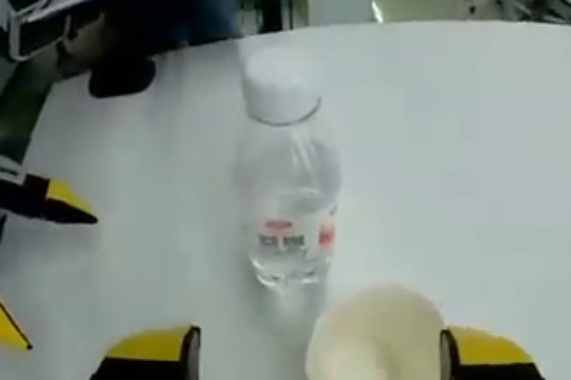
To grasp the white cap, the gripper must open about 2.9 cm.
The direct distance between the bottle at pixel (x=289, y=169) and the white cap at pixel (x=277, y=82) works out to 4.2 cm.
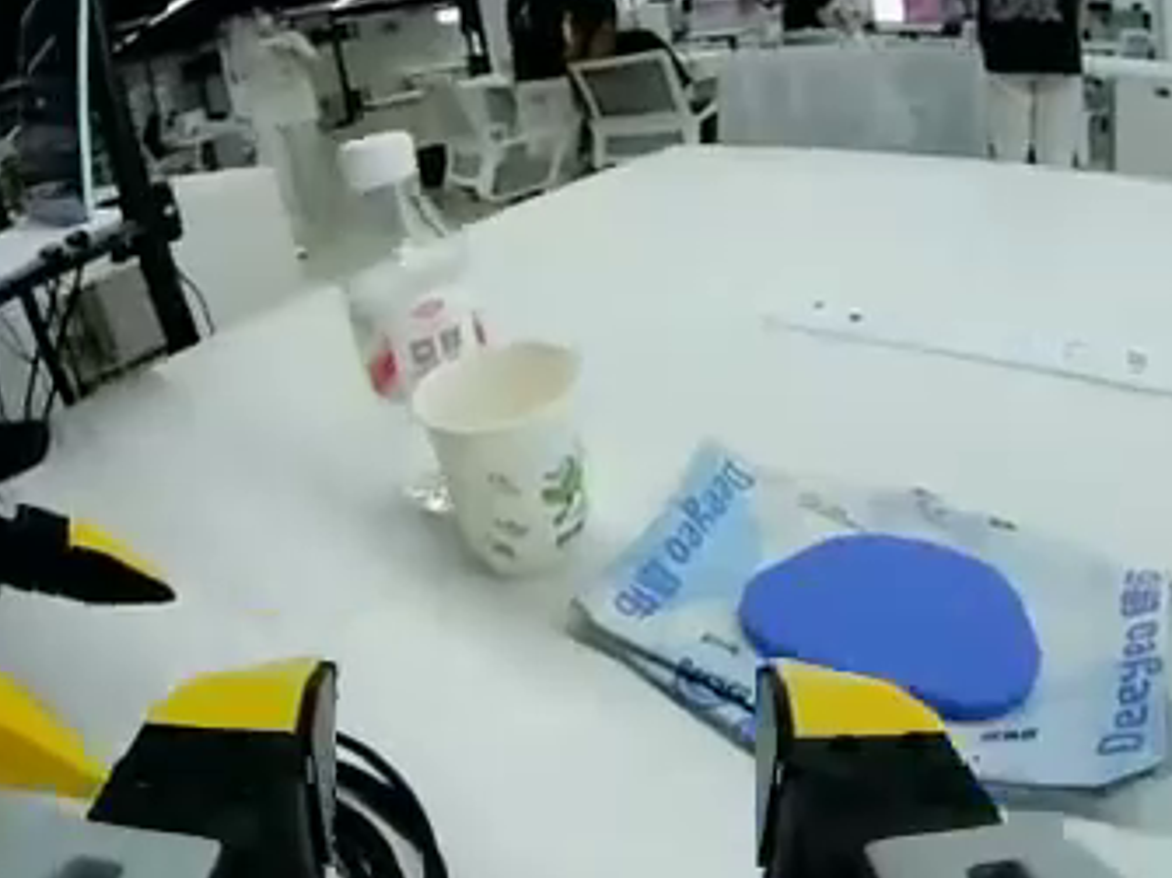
To grasp the paper cup, the gripper must open about 5.2 cm.
The direct distance between the paper cup at pixel (x=516, y=519) and the white cap at pixel (x=383, y=159) works out to 15.6 cm.
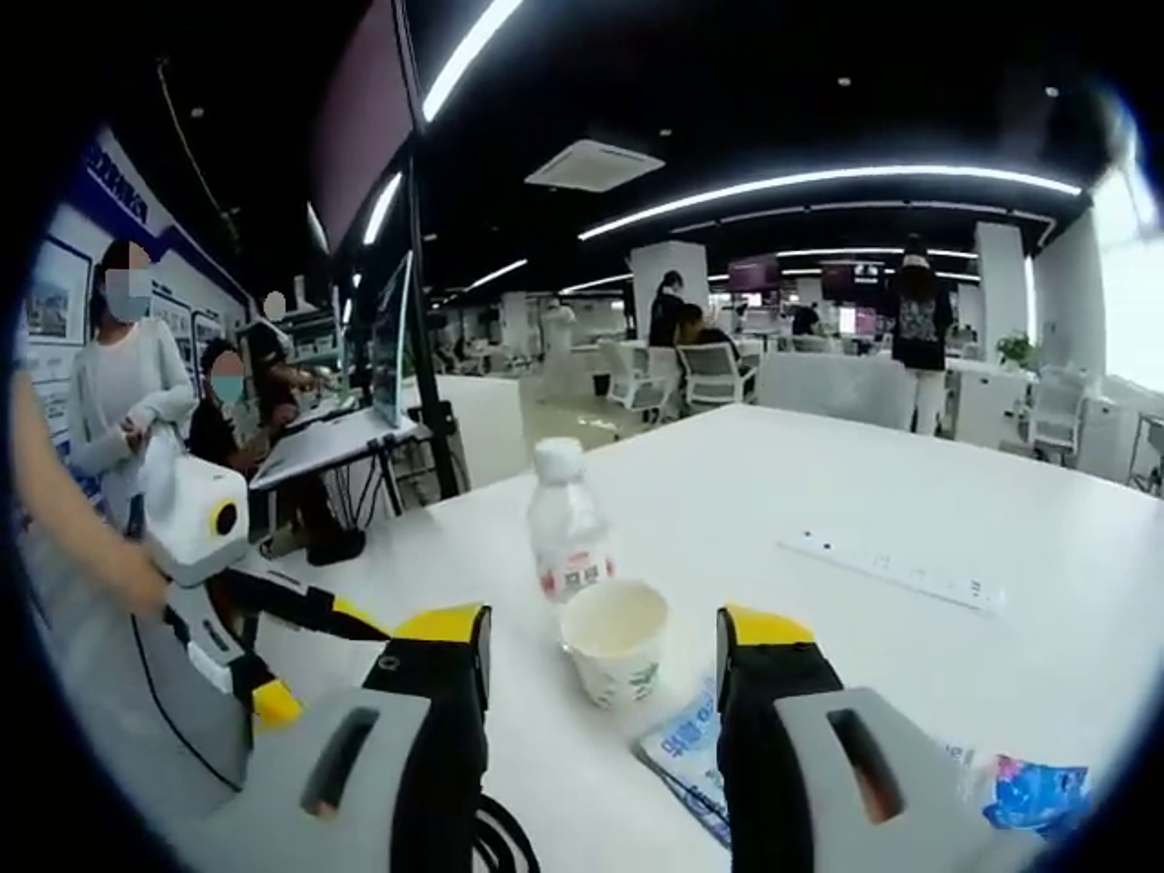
The direct distance between the paper cup at pixel (x=615, y=619) and the white cap at pixel (x=559, y=462) works out to 11.0 cm.
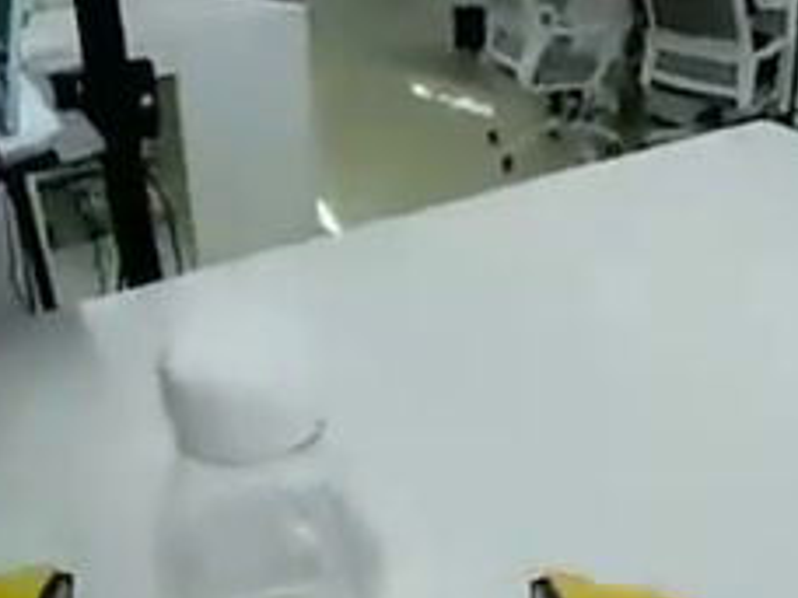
The direct distance between the bottle at pixel (x=271, y=561) and the white cap at pixel (x=232, y=372) works out to 4.4 cm.
